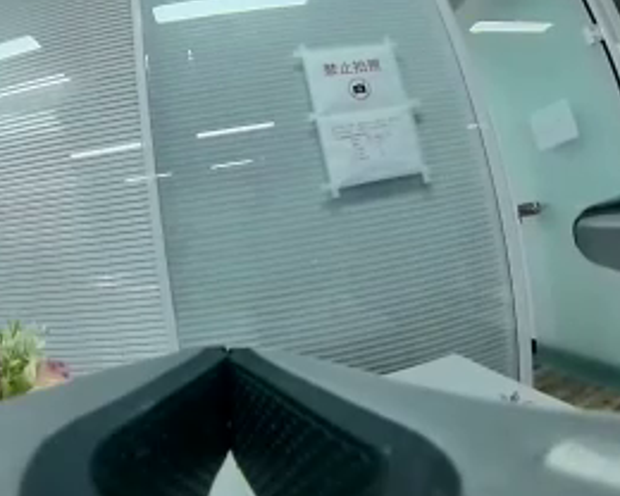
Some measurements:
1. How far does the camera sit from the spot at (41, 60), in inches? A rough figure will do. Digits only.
34
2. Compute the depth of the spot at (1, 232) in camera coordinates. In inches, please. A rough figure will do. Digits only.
34
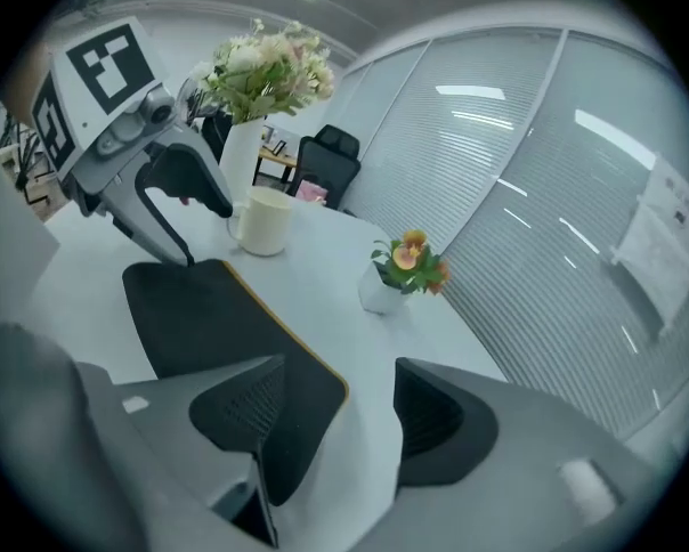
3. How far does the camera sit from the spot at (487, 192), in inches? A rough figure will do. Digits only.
21
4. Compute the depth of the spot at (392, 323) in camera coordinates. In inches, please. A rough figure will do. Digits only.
12
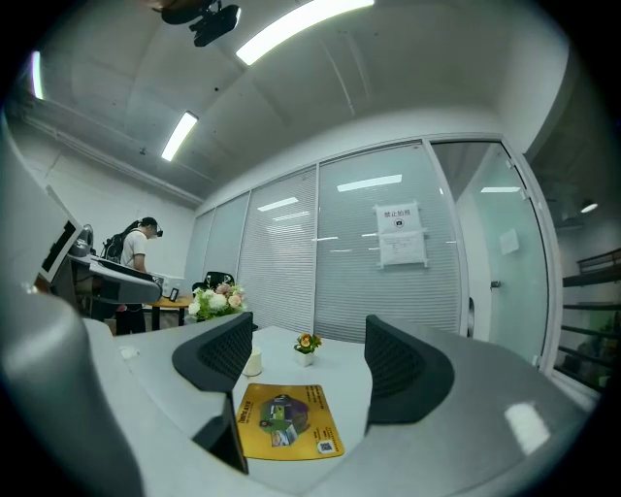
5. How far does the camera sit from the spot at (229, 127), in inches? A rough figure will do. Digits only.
79
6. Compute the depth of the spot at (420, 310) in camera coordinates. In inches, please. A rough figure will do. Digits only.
31
